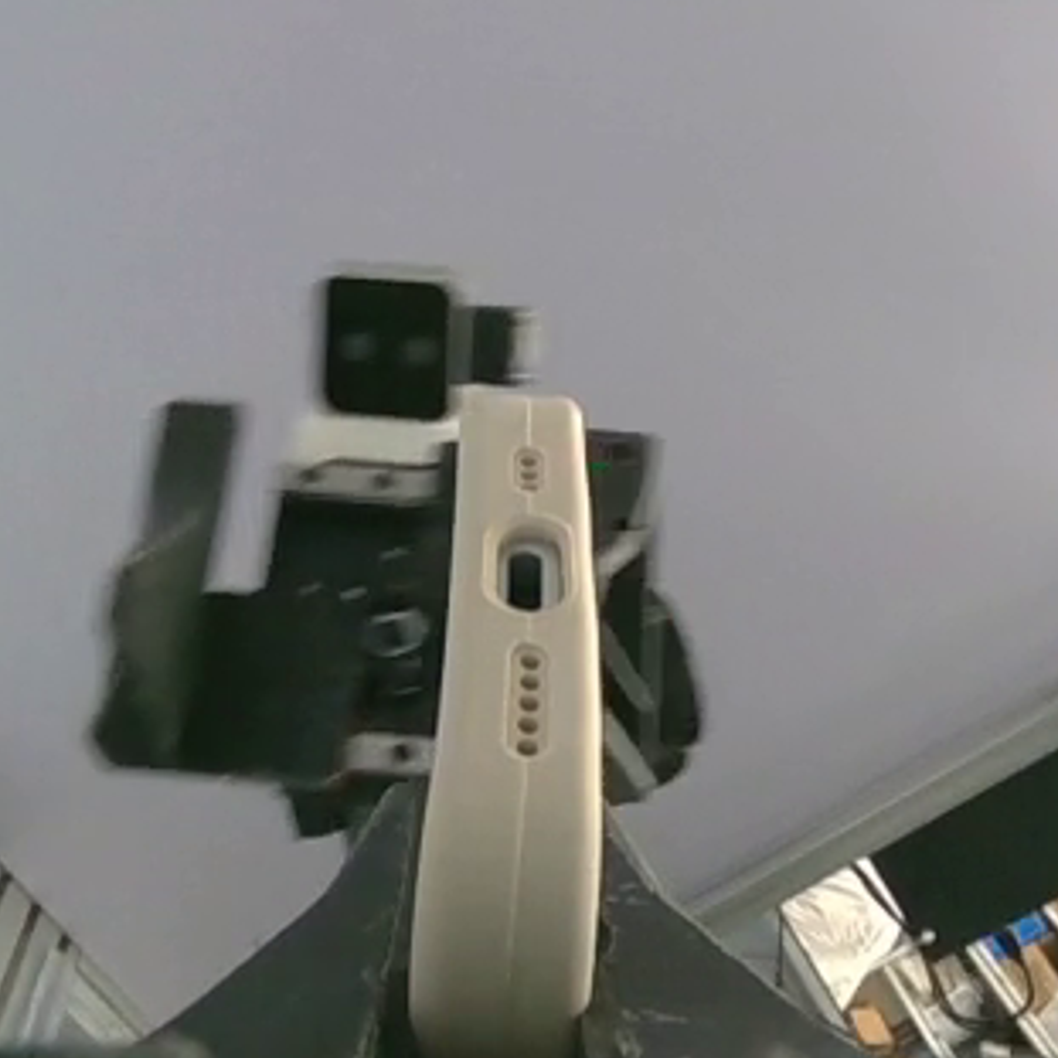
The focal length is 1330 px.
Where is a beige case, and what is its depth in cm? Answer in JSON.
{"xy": [508, 896], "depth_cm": 10.0}
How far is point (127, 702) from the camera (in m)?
0.296
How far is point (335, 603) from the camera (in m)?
0.360
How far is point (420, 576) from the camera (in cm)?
37.2
